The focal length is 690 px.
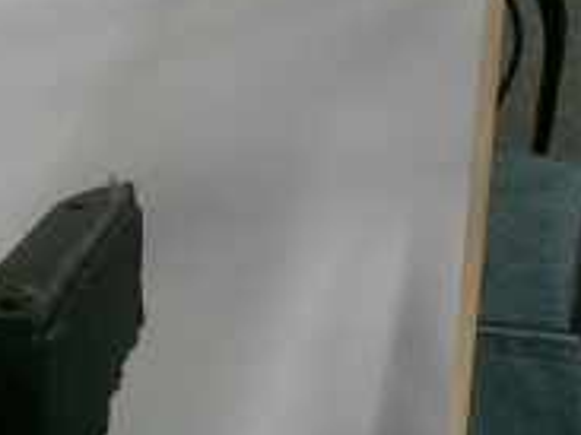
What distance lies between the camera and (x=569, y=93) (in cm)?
111.5

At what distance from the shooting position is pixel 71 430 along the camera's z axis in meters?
0.077

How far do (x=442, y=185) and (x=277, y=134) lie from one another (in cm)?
4.8

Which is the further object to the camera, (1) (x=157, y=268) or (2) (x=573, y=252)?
(2) (x=573, y=252)

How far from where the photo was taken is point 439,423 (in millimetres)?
154

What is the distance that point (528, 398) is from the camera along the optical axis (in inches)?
10.77

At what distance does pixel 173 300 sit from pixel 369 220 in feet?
0.178

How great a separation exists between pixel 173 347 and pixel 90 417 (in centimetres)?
8.0

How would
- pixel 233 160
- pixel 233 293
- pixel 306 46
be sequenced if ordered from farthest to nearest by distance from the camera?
pixel 306 46, pixel 233 160, pixel 233 293

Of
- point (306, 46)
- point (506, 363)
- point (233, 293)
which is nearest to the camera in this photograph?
point (233, 293)

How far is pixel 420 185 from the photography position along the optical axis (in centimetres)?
18.7

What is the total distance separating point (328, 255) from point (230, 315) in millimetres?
29

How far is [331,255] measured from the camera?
17.6cm

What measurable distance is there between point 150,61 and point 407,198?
9.0cm

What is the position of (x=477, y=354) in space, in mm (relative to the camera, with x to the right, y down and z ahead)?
(74, 54, 273)

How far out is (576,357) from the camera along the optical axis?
0.273 metres

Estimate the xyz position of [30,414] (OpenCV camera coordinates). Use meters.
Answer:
(-0.026, 0.020, 0.071)

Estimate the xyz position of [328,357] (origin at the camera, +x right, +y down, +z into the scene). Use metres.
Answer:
(0.009, 0.032, 0.162)

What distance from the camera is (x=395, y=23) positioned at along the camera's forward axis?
22.0 cm

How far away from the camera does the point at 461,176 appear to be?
0.619ft

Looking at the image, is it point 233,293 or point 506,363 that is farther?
point 506,363

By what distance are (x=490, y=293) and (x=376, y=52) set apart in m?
0.117
